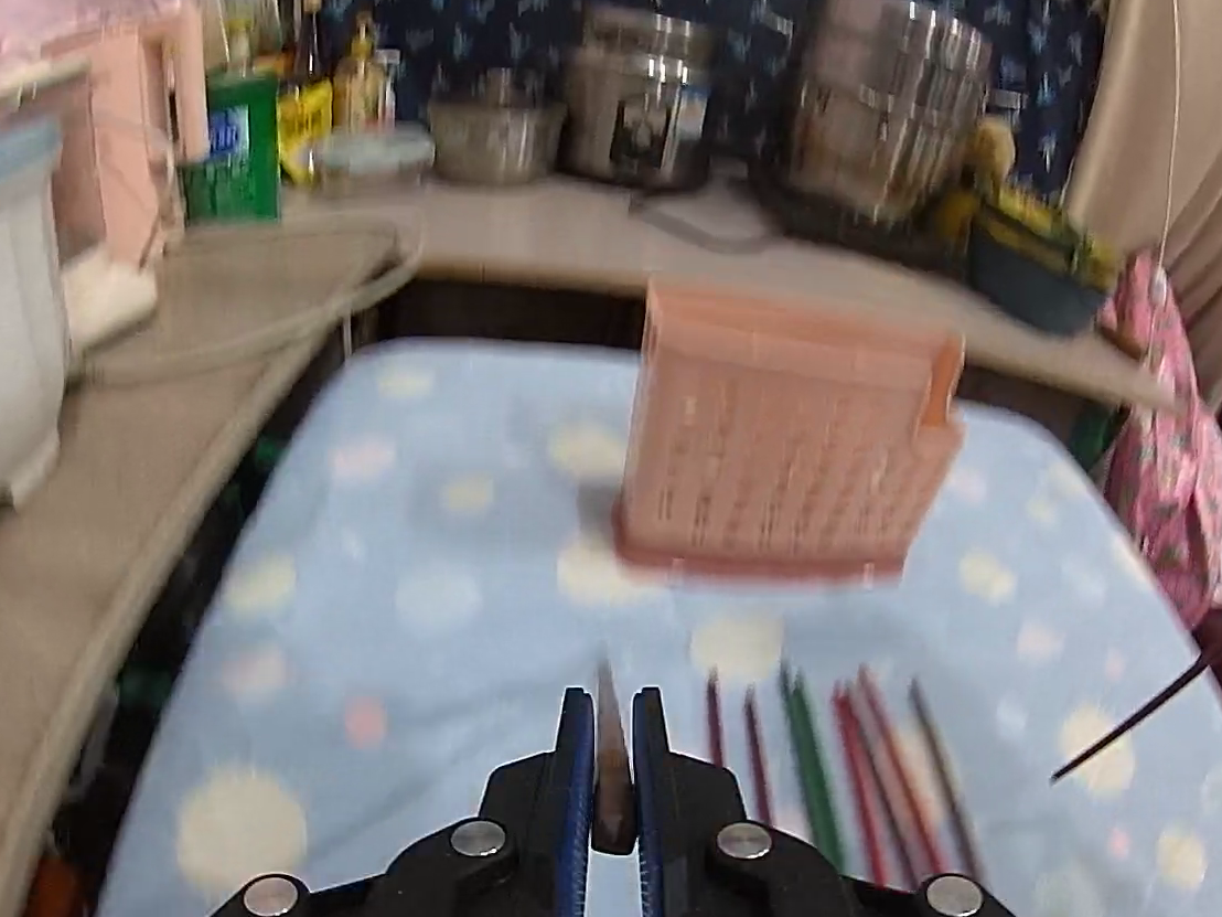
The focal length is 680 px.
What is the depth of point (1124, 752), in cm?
31.6
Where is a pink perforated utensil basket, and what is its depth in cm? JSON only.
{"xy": [788, 455], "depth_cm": 33.5}
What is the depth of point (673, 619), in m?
0.362
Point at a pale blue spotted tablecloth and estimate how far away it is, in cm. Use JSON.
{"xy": [435, 587], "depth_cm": 35.7}
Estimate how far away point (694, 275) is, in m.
0.660
